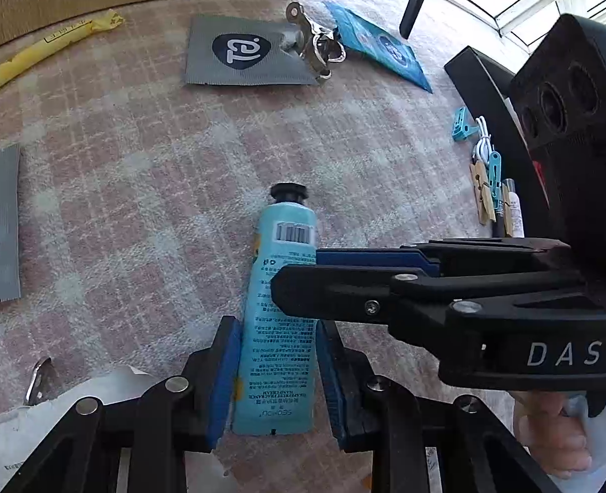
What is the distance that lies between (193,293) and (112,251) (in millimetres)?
39

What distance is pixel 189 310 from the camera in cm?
11.8

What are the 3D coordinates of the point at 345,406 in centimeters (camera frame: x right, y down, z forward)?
(1.2, 4.3, 7.4)

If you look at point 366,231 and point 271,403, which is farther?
point 366,231

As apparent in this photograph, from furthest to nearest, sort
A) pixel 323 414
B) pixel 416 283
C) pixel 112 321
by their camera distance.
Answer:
pixel 323 414, pixel 112 321, pixel 416 283

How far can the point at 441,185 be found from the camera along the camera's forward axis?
0.712 feet

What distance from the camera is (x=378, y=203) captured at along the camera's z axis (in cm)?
17.9

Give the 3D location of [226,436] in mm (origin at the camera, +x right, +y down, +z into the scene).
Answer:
(-31, 82, 111)

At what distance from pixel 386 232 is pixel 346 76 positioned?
0.118 metres

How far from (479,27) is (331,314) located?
2.656ft

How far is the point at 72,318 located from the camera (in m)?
0.094

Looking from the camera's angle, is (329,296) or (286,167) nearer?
(329,296)

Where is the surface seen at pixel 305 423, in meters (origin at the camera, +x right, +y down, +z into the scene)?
(0.002, 0.073, 0.113)

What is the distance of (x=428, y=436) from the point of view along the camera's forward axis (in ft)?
0.210

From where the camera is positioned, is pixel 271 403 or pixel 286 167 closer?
pixel 271 403

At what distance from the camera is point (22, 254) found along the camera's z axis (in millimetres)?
88

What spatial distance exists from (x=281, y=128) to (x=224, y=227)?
6.6 centimetres

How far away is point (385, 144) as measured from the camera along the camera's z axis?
0.645ft

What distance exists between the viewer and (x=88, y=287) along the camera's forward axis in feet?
0.329

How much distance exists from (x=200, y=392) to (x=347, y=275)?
0.185 ft

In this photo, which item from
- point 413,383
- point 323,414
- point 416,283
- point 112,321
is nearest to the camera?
point 416,283

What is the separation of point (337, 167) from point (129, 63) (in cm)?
13.4

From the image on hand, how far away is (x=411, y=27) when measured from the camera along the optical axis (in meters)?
0.259
